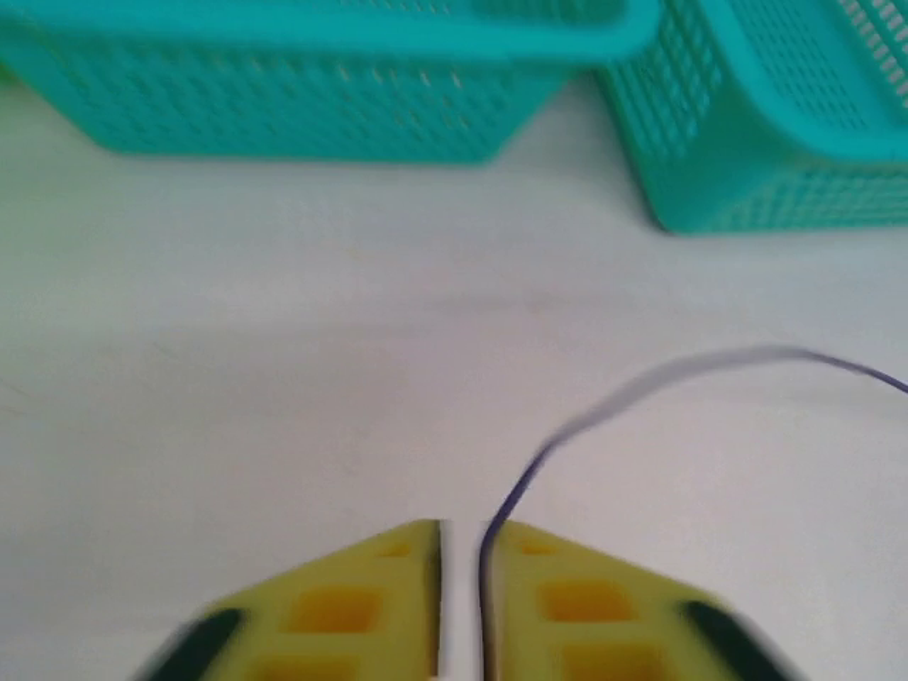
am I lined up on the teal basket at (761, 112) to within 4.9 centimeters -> no
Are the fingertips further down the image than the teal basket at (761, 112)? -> yes
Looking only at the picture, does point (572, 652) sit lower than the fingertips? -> yes
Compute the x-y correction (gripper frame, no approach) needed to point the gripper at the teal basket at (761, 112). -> 9.6 centimeters right / 6.1 centimeters up
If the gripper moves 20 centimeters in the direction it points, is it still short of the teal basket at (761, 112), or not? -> no
